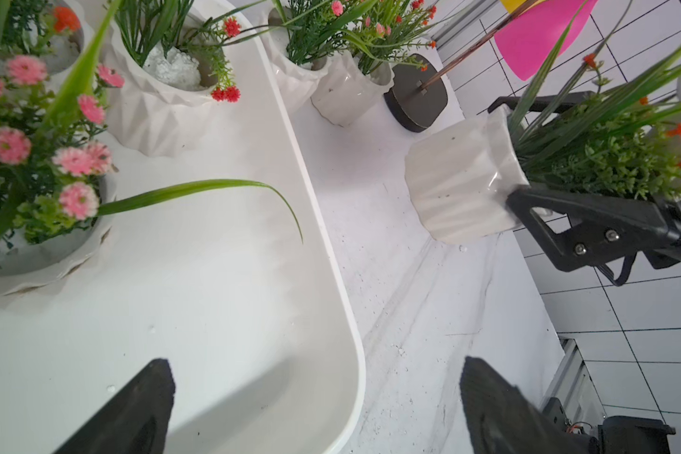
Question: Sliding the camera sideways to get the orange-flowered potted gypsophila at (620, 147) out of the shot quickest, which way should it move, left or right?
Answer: left

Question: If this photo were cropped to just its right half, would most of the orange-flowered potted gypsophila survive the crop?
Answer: yes

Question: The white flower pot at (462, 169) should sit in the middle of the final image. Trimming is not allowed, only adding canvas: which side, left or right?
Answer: right

